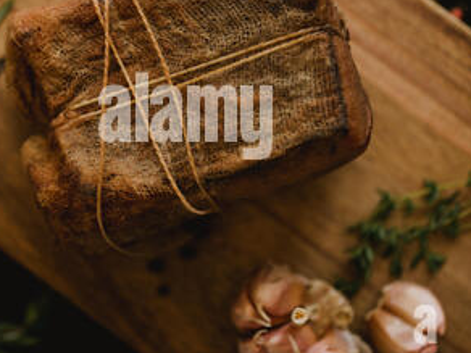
The camera sees the garlic bulb at (294, 319) at a depth of 32.9 cm.
Measured point to point, the garlic clove at (339, 347) and the burlap cloth wrapping at (191, 34) are 13.9 cm apart.
Seen from the camera, the garlic clove at (339, 347) lies at a depth of 34.2 cm.
Comparing the spot at pixel (378, 295) with the spot at pixel (192, 102), the nearer to the camera is the spot at pixel (192, 102).
In this image, the depth of the burlap cloth wrapping is roughly 31.4 cm.
The garlic bulb at (294, 319) and the spot at pixel (192, 102) sit about 9.3 cm from each other.
The vector from the spot at pixel (191, 132) to the spot at pixel (204, 203) has a length of 2.8 cm.
